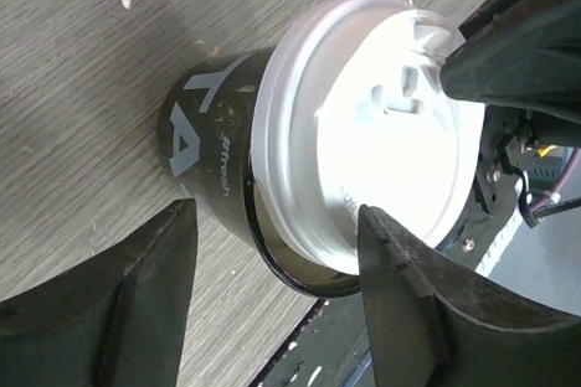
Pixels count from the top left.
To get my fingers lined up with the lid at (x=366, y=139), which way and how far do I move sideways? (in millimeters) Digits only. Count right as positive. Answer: +26
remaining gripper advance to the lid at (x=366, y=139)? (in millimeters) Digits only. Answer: 18
